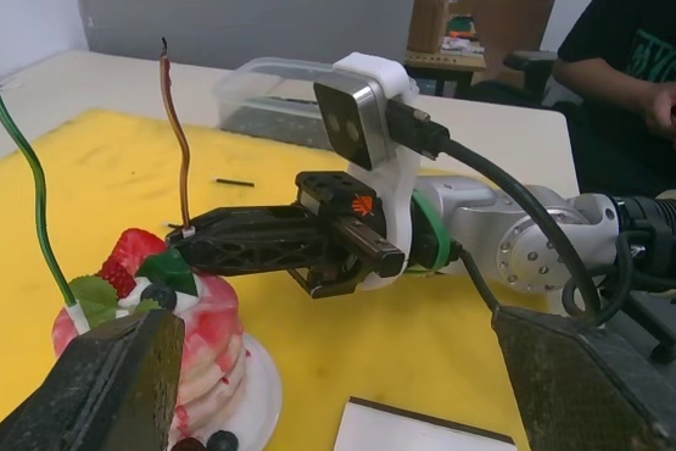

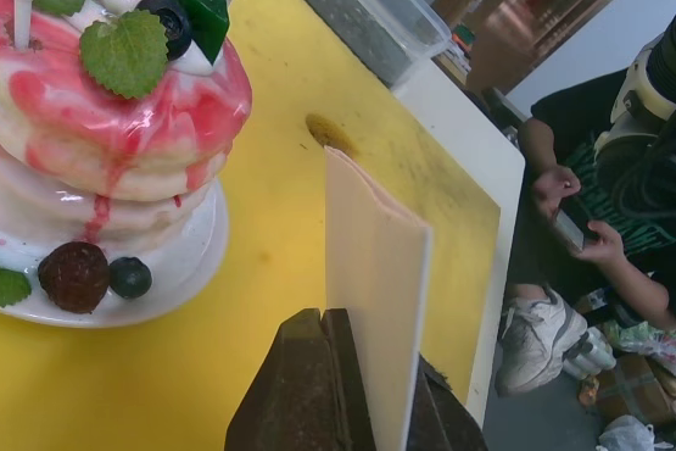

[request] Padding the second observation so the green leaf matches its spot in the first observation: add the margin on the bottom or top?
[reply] top
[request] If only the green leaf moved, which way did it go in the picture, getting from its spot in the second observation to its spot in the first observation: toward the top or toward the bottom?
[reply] toward the bottom
